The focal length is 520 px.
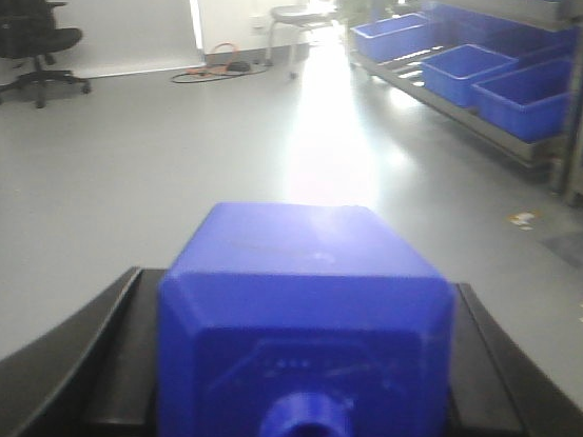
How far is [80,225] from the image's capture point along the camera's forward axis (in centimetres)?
212.2

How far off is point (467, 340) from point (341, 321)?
32mm

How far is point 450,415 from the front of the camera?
79 millimetres

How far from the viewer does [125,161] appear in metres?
2.655

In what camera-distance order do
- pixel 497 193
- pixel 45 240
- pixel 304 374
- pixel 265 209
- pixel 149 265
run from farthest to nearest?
pixel 497 193 → pixel 45 240 → pixel 149 265 → pixel 265 209 → pixel 304 374

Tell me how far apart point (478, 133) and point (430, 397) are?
8.103 ft

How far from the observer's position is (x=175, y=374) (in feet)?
0.255

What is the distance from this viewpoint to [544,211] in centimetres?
205.7

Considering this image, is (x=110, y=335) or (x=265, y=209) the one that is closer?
(x=110, y=335)

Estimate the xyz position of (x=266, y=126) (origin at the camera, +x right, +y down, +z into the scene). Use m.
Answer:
(-0.145, -0.527, 2.982)

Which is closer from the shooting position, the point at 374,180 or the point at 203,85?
the point at 374,180

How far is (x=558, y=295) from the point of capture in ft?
5.390

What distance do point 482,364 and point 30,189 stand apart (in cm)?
265.6

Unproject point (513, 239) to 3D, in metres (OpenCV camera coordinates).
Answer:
(0.798, 0.075, 1.905)

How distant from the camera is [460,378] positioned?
3.37 inches

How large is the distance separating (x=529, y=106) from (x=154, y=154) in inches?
69.88

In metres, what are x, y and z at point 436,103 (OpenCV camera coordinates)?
(0.733, -0.581, 2.639)

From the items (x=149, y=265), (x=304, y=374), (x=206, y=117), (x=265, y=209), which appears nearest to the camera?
(x=304, y=374)

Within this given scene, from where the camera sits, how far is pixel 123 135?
296.5 centimetres

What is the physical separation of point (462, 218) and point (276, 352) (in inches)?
81.85

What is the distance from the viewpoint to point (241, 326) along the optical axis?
0.240 feet

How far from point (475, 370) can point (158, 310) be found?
2.13 inches
